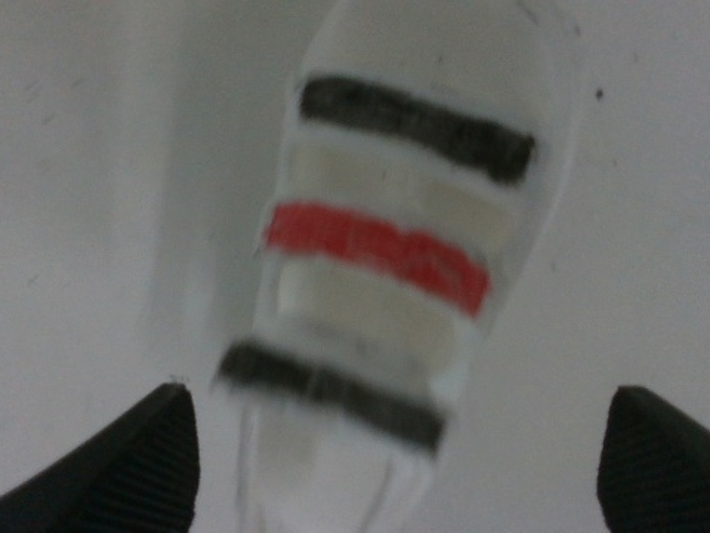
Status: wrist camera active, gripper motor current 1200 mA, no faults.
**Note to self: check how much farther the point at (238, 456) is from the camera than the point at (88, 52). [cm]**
about 2.4 cm

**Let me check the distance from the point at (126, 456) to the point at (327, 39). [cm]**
about 8.0 cm

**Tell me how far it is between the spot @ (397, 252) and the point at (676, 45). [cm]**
about 6.9 cm

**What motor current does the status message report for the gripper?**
1200 mA

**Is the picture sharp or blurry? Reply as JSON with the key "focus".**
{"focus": "blurry"}

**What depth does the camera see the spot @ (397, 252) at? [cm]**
about 11.0 cm

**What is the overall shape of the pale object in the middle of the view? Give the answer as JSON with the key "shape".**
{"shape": "elongated"}

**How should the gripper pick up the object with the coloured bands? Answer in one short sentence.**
Close the fingers gently on its two long sides and avoid squeezing hard.

